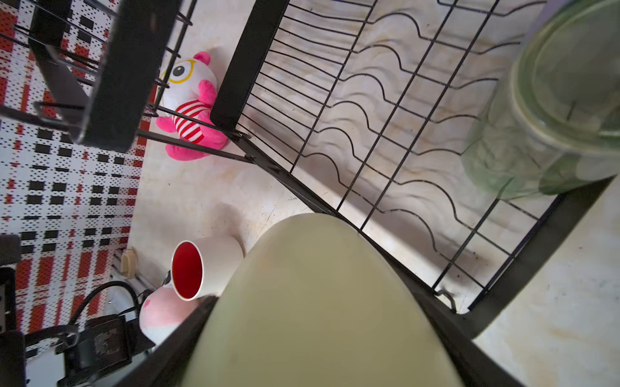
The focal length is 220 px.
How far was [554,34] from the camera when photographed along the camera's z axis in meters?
0.091

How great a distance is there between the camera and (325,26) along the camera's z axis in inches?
12.36

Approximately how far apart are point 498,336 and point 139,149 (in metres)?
0.854

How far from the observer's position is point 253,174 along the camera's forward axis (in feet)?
1.268

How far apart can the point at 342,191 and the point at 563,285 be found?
0.220 meters

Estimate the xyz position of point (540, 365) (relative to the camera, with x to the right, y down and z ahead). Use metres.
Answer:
(0.205, 0.148, 0.195)

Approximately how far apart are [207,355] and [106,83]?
10.5cm

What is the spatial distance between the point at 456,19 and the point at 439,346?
0.290m

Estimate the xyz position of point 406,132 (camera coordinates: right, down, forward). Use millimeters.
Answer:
(107, -61, 248)

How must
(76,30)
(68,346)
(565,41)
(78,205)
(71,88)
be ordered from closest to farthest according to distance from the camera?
1. (565,41)
2. (71,88)
3. (68,346)
4. (76,30)
5. (78,205)

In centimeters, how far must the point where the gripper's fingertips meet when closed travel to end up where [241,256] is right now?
31.0

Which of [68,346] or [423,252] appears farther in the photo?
[68,346]

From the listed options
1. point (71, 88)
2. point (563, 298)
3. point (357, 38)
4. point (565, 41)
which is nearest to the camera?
point (565, 41)

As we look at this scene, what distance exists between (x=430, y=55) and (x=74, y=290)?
936 mm

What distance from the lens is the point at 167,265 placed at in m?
0.503

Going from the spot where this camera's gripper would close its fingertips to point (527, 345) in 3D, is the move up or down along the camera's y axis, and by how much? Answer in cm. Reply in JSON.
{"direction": "down", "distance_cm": 8.4}

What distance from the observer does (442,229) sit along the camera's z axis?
0.756ft

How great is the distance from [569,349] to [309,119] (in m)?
0.345

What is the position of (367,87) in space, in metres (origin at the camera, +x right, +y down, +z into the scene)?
(0.069, -0.120, 0.272)

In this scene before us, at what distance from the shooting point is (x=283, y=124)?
1.112 ft

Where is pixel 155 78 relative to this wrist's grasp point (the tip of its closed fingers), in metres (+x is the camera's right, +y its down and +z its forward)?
(-0.074, -0.099, 0.006)

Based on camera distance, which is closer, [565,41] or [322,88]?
[565,41]

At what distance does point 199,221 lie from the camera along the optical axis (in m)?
0.456

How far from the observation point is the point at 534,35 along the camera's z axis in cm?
9.5

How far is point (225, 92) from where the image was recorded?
34.8 cm

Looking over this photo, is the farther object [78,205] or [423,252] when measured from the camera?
[78,205]

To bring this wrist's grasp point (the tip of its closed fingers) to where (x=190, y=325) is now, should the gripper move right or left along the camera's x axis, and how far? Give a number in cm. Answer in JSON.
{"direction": "left", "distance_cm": 4.1}
